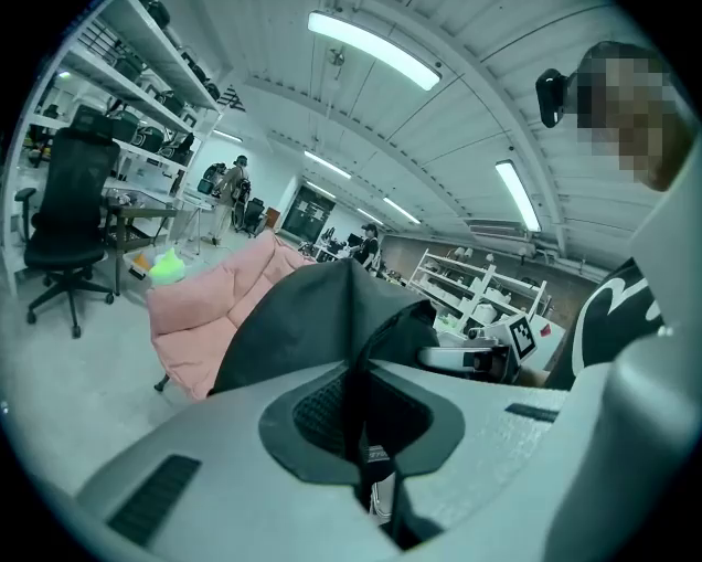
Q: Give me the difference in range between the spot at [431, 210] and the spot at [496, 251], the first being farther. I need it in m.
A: 1.08
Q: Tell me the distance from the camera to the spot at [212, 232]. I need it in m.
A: 2.38
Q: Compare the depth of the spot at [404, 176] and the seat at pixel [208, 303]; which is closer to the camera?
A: seat at pixel [208, 303]
